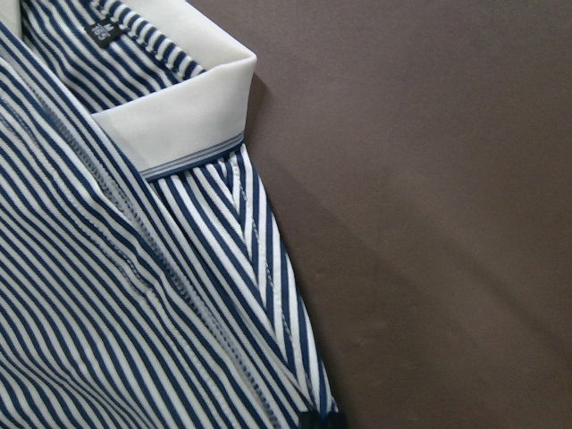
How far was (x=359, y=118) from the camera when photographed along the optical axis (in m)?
0.191

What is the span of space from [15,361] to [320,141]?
0.179 meters

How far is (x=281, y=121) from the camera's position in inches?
7.73

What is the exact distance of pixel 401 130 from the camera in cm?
18.9

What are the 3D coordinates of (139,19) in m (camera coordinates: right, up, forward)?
(-0.073, 0.096, 0.204)

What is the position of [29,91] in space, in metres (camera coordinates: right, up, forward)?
(-0.125, 0.059, 0.200)

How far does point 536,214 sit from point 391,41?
10.1 cm

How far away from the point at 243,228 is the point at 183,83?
0.238ft

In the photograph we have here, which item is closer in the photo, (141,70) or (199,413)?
(199,413)

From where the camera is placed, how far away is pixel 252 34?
7.88 inches

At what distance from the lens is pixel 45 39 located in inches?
8.34

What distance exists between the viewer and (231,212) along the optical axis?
19.3 centimetres

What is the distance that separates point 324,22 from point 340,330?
0.144 m

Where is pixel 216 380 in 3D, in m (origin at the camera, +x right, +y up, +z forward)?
(-0.031, -0.073, 0.181)

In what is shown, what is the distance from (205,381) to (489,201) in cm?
14.8

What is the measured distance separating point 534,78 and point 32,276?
249mm

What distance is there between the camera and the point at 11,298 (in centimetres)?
19.9

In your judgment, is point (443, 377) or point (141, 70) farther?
point (141, 70)

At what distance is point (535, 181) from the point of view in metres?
0.180

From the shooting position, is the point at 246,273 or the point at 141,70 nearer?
the point at 246,273

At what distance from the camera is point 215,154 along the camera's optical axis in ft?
0.643
